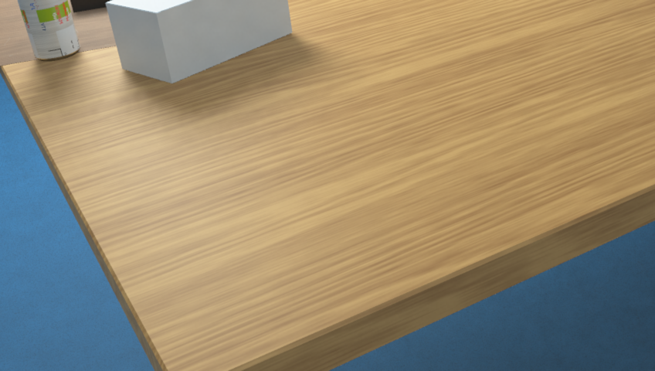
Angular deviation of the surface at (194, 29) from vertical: 0°
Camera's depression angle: 29°
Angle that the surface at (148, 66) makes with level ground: 90°
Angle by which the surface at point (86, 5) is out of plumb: 0°
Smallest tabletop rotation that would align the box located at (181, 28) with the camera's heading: 47°
